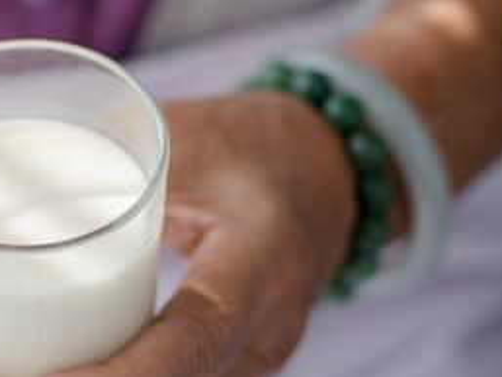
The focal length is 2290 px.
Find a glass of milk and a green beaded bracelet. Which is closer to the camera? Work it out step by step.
Glass of milk: pixel (28, 209), depth ≈ 56.7 cm
Green beaded bracelet: pixel (358, 157), depth ≈ 68.5 cm
Depths: 56.7 < 68.5
Answer: glass of milk
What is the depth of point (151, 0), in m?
0.785
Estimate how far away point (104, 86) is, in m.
0.579
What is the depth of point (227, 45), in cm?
79.5
